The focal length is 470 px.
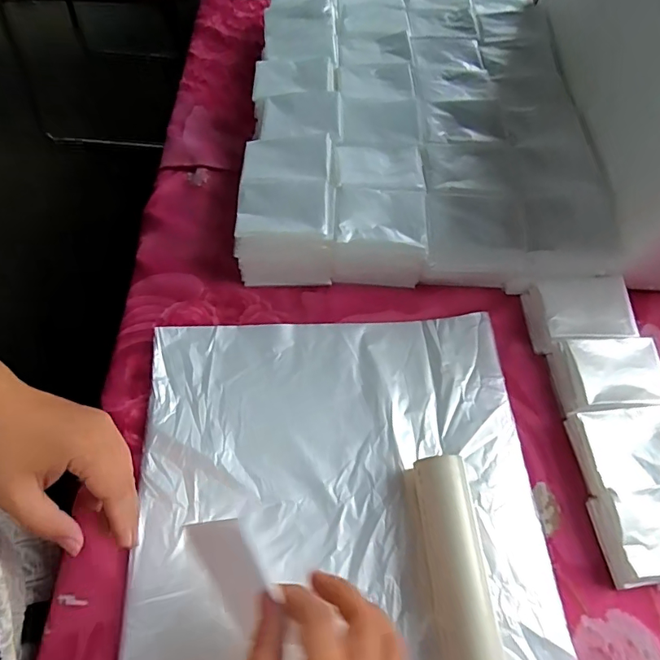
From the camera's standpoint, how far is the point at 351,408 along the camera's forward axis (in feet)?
1.36

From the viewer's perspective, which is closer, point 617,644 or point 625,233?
point 617,644

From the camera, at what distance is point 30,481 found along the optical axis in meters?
0.27

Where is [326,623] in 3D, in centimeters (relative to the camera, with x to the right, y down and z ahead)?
(-0.2, 15.2, 24.4)

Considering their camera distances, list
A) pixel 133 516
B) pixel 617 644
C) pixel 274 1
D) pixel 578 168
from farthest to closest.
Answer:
pixel 274 1, pixel 578 168, pixel 617 644, pixel 133 516

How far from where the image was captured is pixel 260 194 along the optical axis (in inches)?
17.79

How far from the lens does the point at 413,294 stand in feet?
1.55

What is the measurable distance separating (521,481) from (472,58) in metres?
0.48

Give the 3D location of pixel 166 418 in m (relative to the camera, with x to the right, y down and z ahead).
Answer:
(-0.138, 0.074, 0.391)

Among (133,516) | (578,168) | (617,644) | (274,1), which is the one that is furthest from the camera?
(274,1)

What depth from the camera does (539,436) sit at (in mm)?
413

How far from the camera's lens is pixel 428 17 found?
595 mm

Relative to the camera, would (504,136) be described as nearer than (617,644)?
No

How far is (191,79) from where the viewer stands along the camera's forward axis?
633 millimetres

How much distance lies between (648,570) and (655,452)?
0.09 metres

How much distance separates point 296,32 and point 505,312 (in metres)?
0.42

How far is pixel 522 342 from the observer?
45.7cm

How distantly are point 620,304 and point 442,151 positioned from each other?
0.754 feet

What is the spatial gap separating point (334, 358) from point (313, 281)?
8.4cm

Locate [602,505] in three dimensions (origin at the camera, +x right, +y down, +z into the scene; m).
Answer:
(0.212, 0.137, 0.372)

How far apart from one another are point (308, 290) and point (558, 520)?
0.29 meters

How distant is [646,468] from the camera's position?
0.38m
